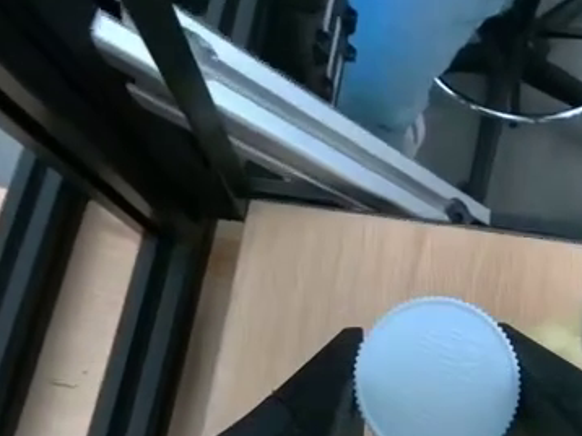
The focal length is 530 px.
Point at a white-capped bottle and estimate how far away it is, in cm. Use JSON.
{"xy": [438, 378], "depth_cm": 8.4}
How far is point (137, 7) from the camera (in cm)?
8.9
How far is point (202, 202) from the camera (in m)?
0.18
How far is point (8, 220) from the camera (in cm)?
17.8
